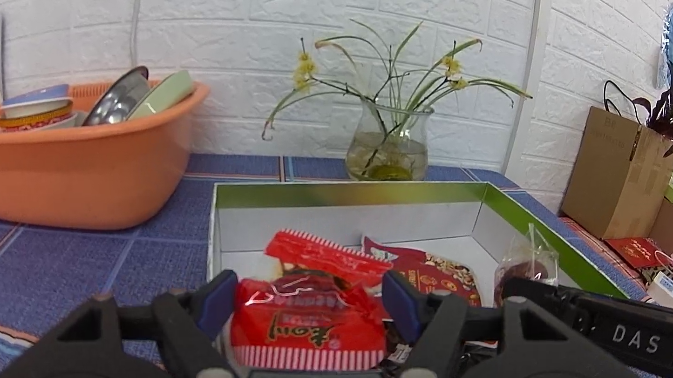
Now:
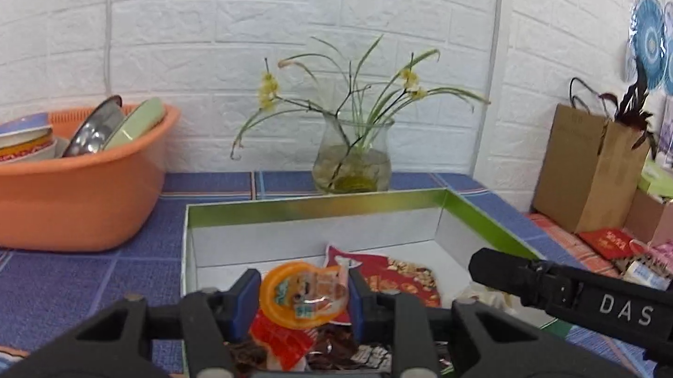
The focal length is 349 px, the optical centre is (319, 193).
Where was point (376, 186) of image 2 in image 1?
[412, 177]
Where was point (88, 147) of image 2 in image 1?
[109, 118]
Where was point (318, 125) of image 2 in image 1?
[352, 112]
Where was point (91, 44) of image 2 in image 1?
[117, 18]
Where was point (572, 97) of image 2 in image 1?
[605, 100]
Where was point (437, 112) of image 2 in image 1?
[473, 106]
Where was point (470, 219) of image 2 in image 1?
[511, 216]
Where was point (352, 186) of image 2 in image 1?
[388, 175]
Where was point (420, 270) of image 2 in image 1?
[458, 268]
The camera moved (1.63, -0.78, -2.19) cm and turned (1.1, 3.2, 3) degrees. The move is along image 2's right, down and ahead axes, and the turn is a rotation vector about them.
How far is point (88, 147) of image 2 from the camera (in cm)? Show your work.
In image 1: (109, 118)
Lens distortion: too large to triangulate
Depth ≈ 28.0 cm
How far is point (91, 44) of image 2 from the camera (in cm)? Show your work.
In image 1: (117, 18)
Lens distortion: too large to triangulate
Depth ≈ 42.3 cm
